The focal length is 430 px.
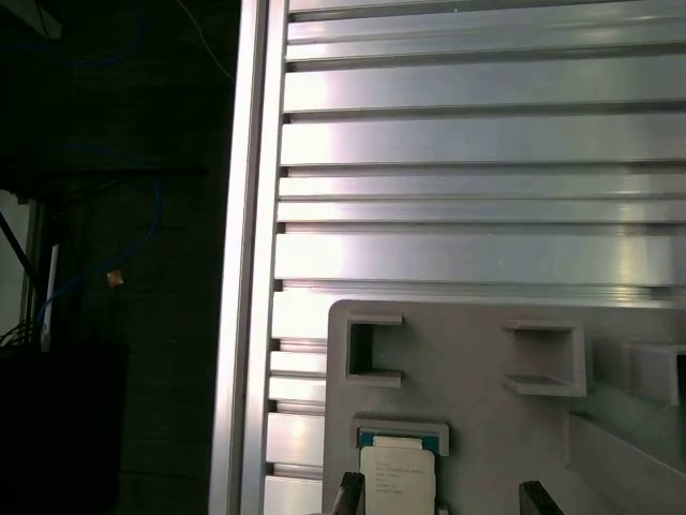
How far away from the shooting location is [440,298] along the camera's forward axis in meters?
0.273

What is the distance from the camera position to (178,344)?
1206 millimetres

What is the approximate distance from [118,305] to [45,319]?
0.197 m

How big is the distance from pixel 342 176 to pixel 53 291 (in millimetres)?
1270

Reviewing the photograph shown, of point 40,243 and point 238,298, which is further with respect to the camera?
point 40,243

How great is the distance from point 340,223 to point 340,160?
0.042m

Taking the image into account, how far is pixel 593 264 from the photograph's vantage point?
275mm

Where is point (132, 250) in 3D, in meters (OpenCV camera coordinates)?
(-0.614, -0.039, 1.229)

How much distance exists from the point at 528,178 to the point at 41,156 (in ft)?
4.805

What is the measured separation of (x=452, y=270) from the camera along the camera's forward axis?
0.275 metres

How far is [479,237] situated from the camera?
0.276 metres

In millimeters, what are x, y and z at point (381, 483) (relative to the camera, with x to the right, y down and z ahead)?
(23, 134, 259)

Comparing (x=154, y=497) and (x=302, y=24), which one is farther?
(x=154, y=497)

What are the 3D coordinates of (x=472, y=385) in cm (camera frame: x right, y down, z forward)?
(8.1, 7.7, 26.8)

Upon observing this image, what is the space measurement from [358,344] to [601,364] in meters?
0.156

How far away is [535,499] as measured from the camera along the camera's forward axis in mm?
119

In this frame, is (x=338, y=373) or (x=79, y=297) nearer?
(x=338, y=373)

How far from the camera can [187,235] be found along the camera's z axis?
1.225 m

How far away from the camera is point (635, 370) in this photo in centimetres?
26.2

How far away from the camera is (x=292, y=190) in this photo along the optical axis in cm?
28.3

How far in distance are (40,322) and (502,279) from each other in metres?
1.295
